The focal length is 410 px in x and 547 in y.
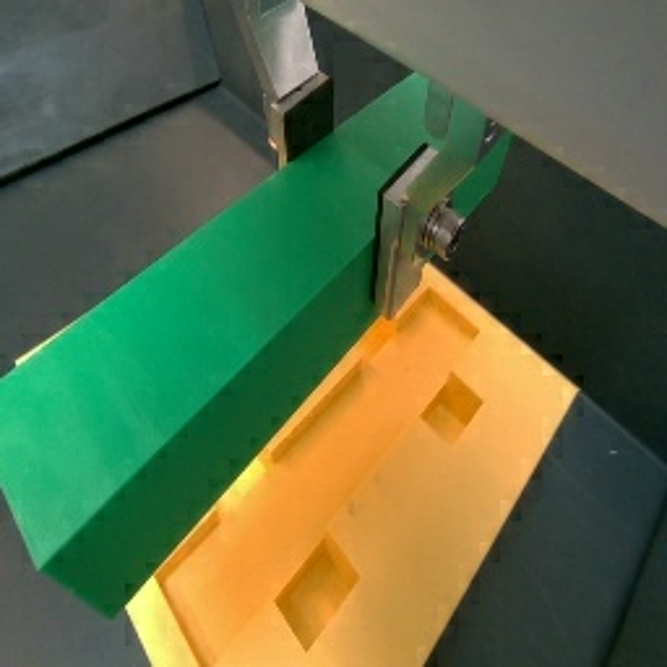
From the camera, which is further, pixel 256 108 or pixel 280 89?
pixel 256 108

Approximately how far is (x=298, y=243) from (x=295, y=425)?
0.387 feet

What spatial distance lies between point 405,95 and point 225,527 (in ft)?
0.545

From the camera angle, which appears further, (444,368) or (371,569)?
(444,368)

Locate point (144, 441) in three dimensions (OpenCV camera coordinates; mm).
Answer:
(-37, 17, 84)

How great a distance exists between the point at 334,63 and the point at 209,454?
1.154 feet

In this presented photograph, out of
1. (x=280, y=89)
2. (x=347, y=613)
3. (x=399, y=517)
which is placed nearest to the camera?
(x=280, y=89)

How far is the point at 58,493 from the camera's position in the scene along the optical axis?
7.8 centimetres

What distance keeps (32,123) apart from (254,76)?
0.226 meters

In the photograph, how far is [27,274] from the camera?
0.334 meters

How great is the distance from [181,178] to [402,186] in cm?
35.6

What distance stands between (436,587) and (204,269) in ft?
0.475

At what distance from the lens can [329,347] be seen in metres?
0.122

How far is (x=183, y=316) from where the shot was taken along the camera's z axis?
0.099 meters

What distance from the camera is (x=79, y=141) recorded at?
0.422 meters

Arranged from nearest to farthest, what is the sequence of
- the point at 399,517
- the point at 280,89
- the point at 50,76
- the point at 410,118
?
1. the point at 280,89
2. the point at 410,118
3. the point at 399,517
4. the point at 50,76

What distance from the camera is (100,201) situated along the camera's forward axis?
1.266 ft

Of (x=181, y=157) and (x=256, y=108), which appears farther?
(x=256, y=108)

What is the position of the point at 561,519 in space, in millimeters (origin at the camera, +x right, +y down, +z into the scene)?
(147, 88, 252)

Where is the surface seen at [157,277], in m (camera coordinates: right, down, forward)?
(-0.044, -0.011, 0.105)

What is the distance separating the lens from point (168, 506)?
3.70 inches

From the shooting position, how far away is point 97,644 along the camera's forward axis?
0.208m

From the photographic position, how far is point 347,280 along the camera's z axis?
0.370 feet
